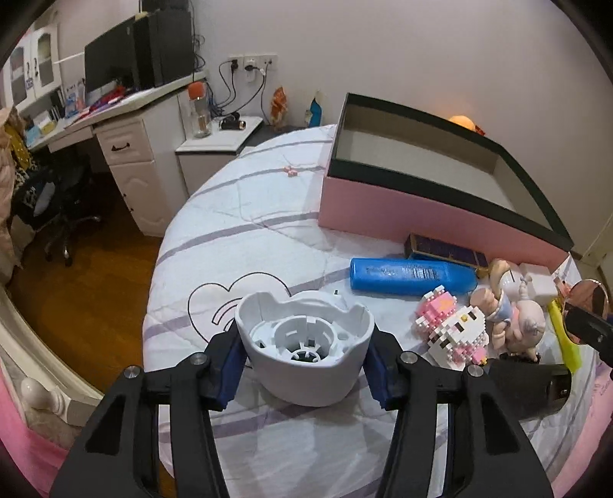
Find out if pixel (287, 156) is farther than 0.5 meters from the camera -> Nope
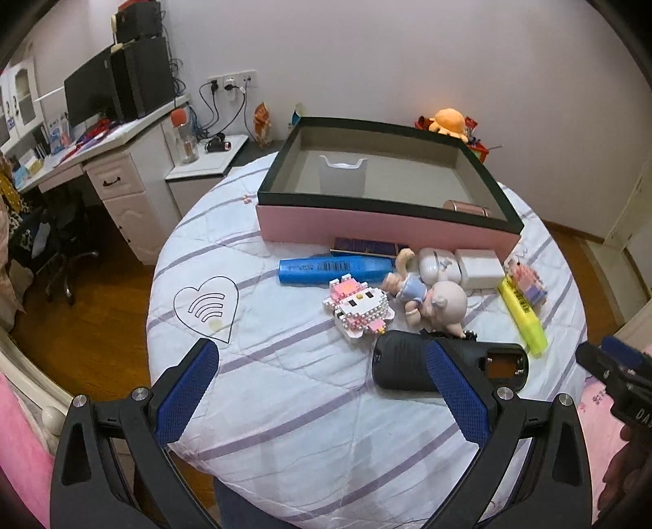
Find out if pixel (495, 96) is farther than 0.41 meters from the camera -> Yep
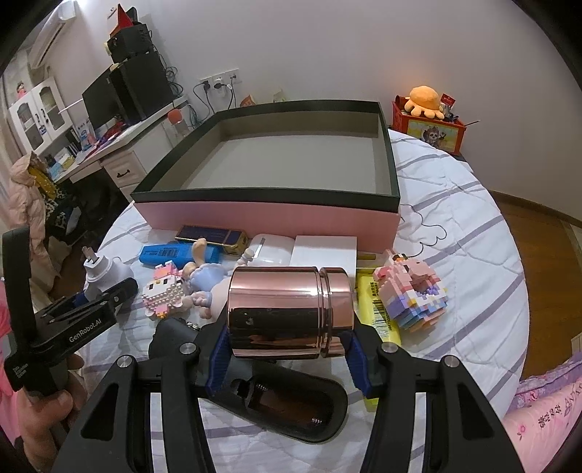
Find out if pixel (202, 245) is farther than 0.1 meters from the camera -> Yep
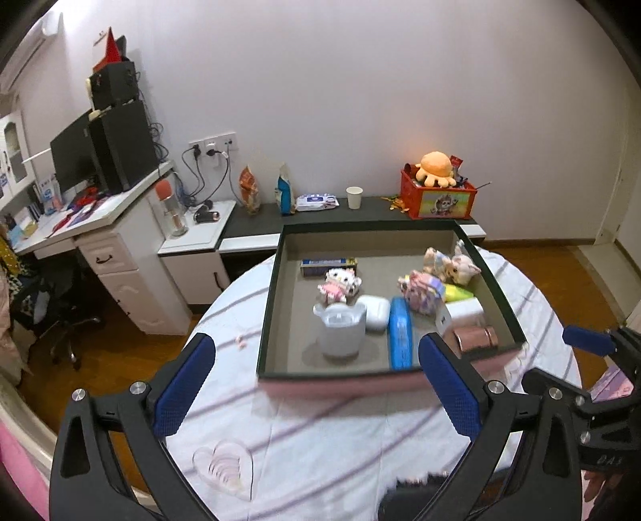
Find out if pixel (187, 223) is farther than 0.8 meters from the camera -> Yep
